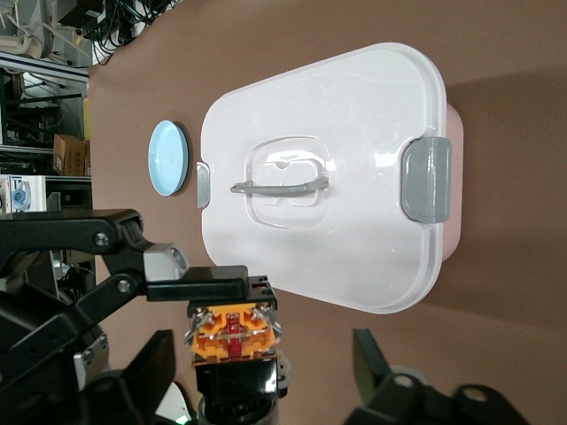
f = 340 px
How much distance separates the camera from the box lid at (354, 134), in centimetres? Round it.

31 centimeters

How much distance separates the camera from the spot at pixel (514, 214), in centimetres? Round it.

35 centimeters

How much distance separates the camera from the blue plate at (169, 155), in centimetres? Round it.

84 centimeters

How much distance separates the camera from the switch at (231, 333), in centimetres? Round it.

16 centimeters

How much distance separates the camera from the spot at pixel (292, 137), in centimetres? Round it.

36 centimeters

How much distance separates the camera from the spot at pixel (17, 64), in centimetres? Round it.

110 centimeters

